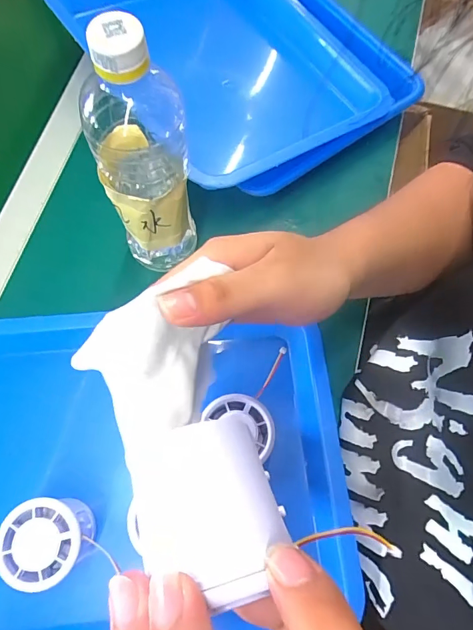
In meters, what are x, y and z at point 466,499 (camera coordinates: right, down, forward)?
(0.142, 0.114, 0.254)

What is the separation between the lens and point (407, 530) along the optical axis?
0.295 m

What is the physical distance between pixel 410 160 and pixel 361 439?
0.740 meters

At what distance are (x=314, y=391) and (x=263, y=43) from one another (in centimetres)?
44.2

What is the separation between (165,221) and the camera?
0.324m

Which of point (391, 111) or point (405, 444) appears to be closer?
point (405, 444)

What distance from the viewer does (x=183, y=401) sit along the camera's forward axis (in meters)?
0.220

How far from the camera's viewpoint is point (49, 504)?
0.910 ft

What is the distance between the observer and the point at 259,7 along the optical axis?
511 millimetres

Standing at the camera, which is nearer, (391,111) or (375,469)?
(375,469)

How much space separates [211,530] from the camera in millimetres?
129

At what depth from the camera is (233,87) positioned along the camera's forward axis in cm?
45.8

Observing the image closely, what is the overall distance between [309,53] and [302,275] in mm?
381

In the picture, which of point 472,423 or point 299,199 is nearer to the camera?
point 472,423

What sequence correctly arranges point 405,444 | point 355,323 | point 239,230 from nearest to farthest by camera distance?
point 405,444 < point 355,323 < point 239,230

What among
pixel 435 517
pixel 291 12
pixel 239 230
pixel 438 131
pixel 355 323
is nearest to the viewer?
pixel 435 517

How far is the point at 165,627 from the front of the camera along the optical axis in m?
0.104

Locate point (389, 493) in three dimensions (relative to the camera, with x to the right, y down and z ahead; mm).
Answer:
(118, 138, 317)

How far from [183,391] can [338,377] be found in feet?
0.680

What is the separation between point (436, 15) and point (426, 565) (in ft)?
3.149

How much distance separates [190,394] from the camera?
0.739 ft

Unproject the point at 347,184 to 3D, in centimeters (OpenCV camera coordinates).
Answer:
(12.0, -14.1, 45.3)

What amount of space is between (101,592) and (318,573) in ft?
0.854
